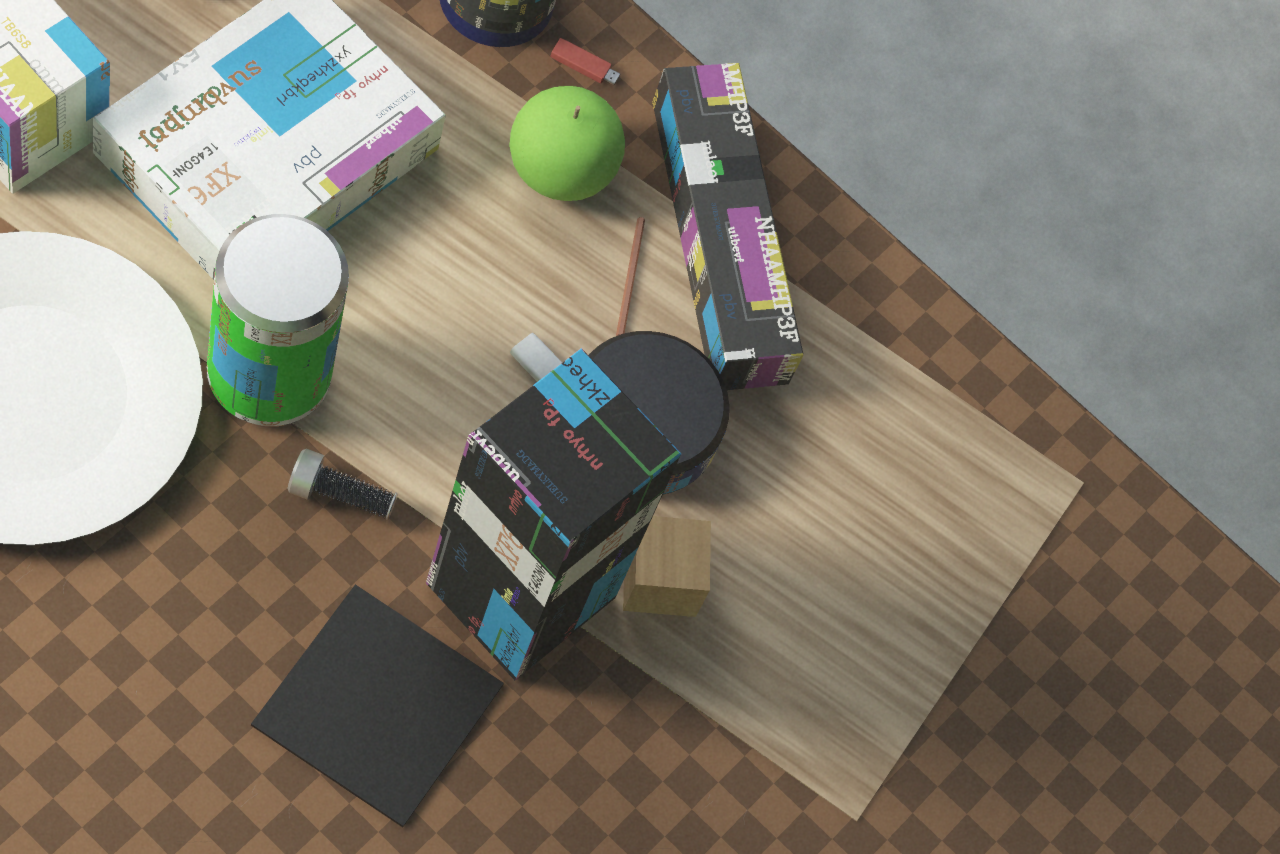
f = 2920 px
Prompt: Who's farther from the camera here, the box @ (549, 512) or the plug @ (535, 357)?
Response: plug

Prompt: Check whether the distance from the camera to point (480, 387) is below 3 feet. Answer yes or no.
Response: no

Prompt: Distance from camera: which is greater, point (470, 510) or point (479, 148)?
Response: point (479, 148)

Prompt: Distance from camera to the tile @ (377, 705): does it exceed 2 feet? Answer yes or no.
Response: yes

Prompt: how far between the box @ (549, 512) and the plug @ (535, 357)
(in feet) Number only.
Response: 0.8

